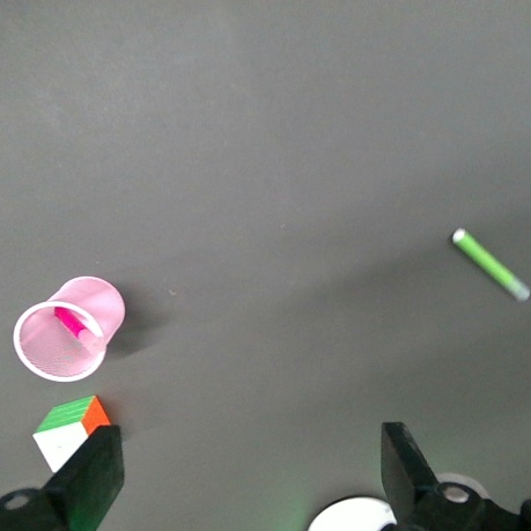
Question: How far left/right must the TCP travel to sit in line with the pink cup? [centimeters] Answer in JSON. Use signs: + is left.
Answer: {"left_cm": 24.2}

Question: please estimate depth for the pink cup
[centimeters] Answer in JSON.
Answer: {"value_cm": 51.5}

